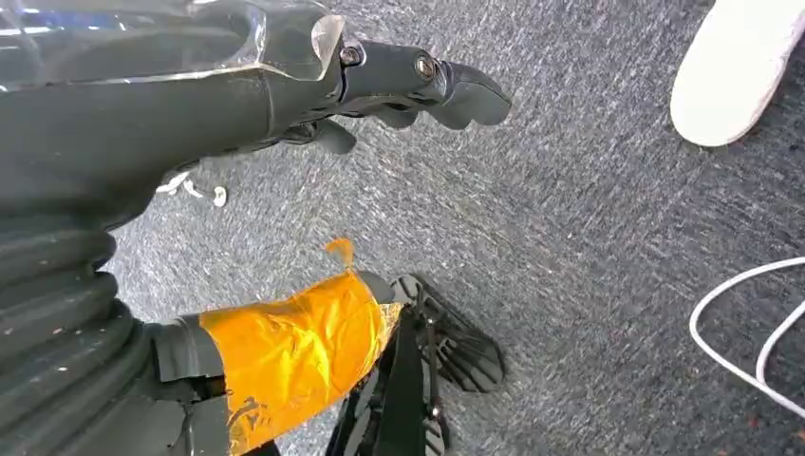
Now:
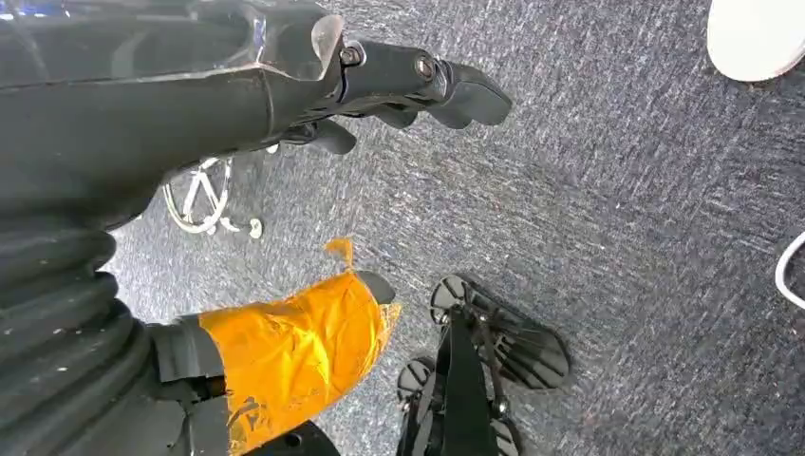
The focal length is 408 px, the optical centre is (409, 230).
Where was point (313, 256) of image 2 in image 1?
[275, 233]
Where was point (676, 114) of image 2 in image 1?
[634, 161]
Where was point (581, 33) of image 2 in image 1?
[563, 67]
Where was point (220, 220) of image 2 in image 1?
[184, 183]
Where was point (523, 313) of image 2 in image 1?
[469, 320]
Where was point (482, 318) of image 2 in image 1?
[430, 320]
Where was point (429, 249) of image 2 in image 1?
[390, 246]
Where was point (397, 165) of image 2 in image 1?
[370, 160]
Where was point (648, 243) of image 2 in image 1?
[591, 274]
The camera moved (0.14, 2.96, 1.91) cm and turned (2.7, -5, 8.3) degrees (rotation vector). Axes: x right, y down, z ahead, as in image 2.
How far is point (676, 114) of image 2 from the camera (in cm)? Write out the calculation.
Match in image 1: (634, 161)
Lens distortion: small
Without the rotation = (634, 161) rotated by (-2.7, 5, -8.3) degrees = (669, 142)
Disparity in y = 142 − 114 = 28 px
Pixels from centre = 142 − 230 = -88 px
Depth = (focal length × move down − pixels from centre × move ahead) / disparity = (408 × 2.96 − (-88) × 1.91) / 28 = (1207.68 − (-168.08)) / 28 = 1375.76 / 28 = 49.1 cm
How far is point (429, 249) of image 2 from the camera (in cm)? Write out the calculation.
Match in image 1: (390, 246)
Lens distortion: small
Without the rotation = (390, 246) rotated by (-2.7, 5, -8.3) degrees = (429, 265)
Disparity in y = 265 − 249 = 16 px
Pixels from centre = 265 − 230 = 35 px
Depth = (focal length × move down − pixels from centre × move ahead) / disparity = (408 × 2.96 − 35 × 1.91) / 16 = (1207.68 − 66.85) / 16 = 1140.83 / 16 = 71.3 cm
